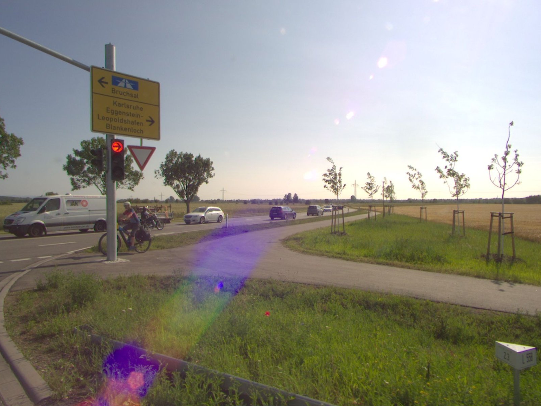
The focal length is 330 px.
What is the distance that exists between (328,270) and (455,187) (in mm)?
16880

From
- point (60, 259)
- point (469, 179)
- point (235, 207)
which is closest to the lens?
point (60, 259)

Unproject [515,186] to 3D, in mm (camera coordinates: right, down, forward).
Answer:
(9279, -588, 12825)

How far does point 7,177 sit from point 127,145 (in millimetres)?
27308

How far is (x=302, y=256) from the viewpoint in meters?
12.1

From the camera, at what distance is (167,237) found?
639 inches

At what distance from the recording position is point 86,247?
1230cm

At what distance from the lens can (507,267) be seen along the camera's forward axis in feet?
32.8

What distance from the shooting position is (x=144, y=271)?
833cm

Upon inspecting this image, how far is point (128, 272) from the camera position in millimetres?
8099

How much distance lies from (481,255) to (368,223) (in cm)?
1646

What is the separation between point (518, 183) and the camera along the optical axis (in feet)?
41.5

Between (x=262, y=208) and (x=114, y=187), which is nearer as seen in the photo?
(x=114, y=187)

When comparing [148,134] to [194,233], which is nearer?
[148,134]

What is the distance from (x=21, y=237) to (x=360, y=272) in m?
16.8

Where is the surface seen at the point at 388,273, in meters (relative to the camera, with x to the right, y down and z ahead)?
(3.32, 1.91, 9.40)

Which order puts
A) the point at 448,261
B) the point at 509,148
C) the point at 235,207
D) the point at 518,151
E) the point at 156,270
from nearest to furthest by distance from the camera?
1. the point at 156,270
2. the point at 448,261
3. the point at 518,151
4. the point at 509,148
5. the point at 235,207

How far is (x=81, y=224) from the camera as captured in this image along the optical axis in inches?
773

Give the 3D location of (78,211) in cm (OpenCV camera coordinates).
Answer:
(-1145, 47, 1954)

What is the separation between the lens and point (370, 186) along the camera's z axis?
33479 millimetres

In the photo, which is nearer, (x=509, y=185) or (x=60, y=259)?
(x=60, y=259)

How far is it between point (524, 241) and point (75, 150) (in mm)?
40276

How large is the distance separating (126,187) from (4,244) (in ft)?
92.5
